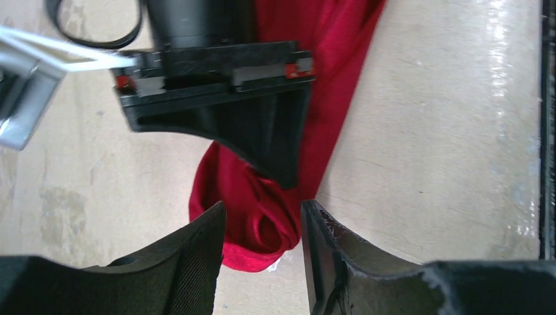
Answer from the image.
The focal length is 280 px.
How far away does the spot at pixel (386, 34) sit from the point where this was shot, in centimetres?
About 19.1 cm from the camera.

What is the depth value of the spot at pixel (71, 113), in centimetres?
Somewhere near 31.0 cm.

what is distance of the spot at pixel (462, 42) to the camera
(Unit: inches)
About 6.9 in from the camera.

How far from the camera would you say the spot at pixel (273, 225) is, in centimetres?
19.7 cm or so.

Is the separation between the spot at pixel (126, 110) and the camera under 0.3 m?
Yes.

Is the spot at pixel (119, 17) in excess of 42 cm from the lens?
No.

